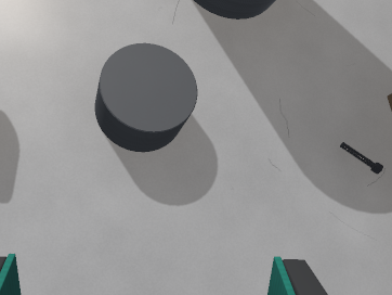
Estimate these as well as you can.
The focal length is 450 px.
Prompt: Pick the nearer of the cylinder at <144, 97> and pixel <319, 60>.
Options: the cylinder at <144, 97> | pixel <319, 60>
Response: the cylinder at <144, 97>

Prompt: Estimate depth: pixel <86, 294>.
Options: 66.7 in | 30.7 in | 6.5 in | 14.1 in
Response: 6.5 in

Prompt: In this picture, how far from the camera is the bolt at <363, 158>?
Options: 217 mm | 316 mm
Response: 217 mm

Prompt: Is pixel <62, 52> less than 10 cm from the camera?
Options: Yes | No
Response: No

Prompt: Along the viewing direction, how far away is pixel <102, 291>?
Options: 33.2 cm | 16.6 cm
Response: 16.6 cm

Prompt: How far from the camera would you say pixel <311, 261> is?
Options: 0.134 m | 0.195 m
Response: 0.195 m

